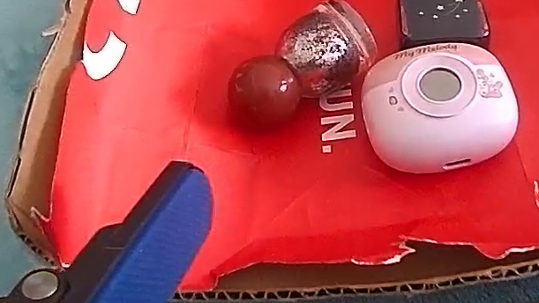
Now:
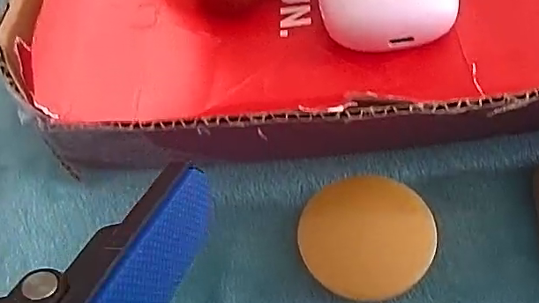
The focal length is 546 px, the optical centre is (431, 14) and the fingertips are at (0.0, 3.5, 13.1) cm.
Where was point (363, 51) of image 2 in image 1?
[416, 173]
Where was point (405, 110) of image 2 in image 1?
[471, 279]
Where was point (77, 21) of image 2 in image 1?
[96, 157]
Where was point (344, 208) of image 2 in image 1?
out of view
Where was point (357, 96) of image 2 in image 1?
[414, 242]
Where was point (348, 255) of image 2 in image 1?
out of view
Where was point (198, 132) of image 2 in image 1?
[244, 302]
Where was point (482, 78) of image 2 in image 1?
out of view
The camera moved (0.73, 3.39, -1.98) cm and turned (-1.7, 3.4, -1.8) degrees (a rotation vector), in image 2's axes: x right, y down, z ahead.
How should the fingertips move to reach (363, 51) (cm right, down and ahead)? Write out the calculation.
In image 1: (416, 173)
Lens distortion: small
Without the rotation = (416, 173) rotated by (1.7, -3.4, 1.8) degrees = (379, 155)
Shift in y = 155 - 51 = 104 px
Pixels from centre = 155 - 14 = 141 px
Depth = (focal length * move down - pixels from centre * move ahead) / shift = (546 * 3.39 - 141 * (-1.98)) / 104 = (1850.94 - (-279.18)) / 104 = 2130.12 / 104 = 20.5 cm
Right of the camera = (x - centre x) * depth / focal length = (363 - 431) * 20.5 / 546 = -2.6 cm
Down from the camera = (y - centre y) * depth / focal length = (51 - 14) * 20.5 / 546 = 1.4 cm
Offset = (right, down, depth) - fingertips = (-2.6, 1.4, 20.5) - (0.0, 3.5, 13.1) = (-2.6, -2.1, 7.4) cm
If I closed now, would that point be between the fingertips? no
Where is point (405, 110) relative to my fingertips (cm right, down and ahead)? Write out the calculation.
In image 1: (471, 279)
Lens distortion: too large to triangulate
Depth by eye ≈ 13.9 cm
Right of the camera = (x - centre x) * depth / focal length = (405 - 431) * 13.9 / 546 = -0.7 cm
Down from the camera = (y - centre y) * depth / focal length = (110 - 14) * 13.9 / 546 = 2.4 cm
Offset = (right, down, depth) - fingertips = (-0.7, 2.4, 13.9) - (0.0, 3.5, 13.1) = (-0.7, -1.1, 0.8) cm
If I closed now, would that point be between the fingertips? maybe
